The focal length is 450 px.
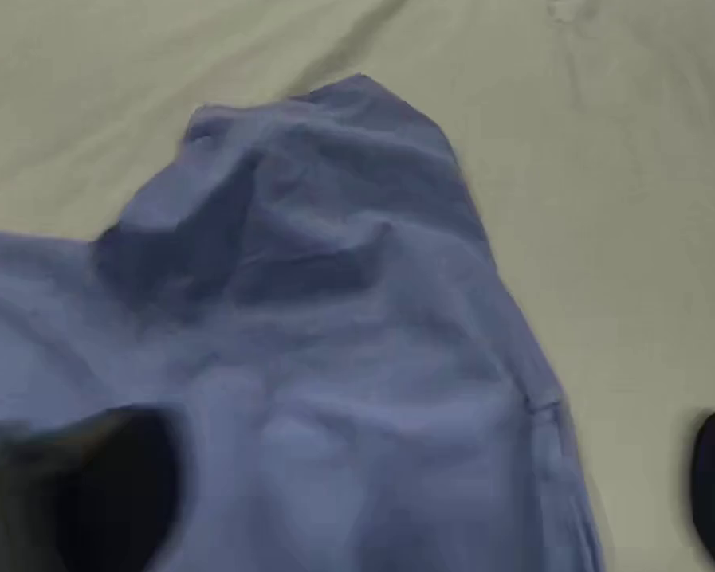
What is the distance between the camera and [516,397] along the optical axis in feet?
0.527

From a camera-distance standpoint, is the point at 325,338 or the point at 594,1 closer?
the point at 325,338

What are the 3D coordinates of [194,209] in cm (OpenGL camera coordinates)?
(-7.3, 3.1, -19.4)

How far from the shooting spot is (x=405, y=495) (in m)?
0.147

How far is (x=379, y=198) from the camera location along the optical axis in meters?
0.197

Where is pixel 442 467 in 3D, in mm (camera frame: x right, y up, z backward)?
(27, -64, -150)

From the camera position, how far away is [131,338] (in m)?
0.178

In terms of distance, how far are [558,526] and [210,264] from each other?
16.9cm

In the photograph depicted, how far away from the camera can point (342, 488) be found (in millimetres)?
151

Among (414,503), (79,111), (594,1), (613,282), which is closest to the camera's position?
(414,503)

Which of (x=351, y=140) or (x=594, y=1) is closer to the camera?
(x=351, y=140)

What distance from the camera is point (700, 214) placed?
0.213 metres

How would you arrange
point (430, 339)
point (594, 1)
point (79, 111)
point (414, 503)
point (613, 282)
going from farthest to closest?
point (594, 1)
point (79, 111)
point (613, 282)
point (430, 339)
point (414, 503)

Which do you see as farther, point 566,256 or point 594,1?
point 594,1

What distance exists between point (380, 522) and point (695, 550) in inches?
4.92

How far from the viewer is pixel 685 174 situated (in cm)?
23.0

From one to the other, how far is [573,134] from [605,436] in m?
0.185

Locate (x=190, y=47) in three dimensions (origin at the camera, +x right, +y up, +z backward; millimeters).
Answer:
(-135, 173, -302)

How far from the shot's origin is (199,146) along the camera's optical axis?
216 mm

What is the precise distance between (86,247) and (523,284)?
0.206 meters

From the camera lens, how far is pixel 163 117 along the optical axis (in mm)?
259

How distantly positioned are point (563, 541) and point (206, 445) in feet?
0.419

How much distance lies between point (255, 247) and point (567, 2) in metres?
0.395
